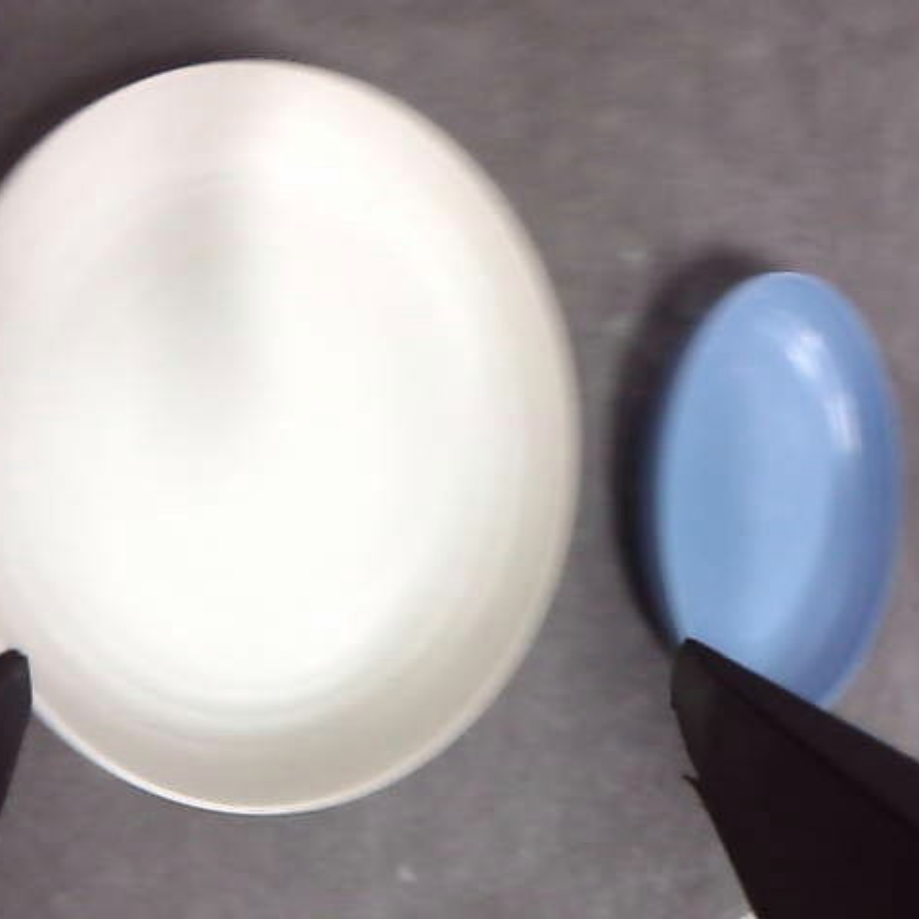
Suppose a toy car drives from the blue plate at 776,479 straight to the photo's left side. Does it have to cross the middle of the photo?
yes
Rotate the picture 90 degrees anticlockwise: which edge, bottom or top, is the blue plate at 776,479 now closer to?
top
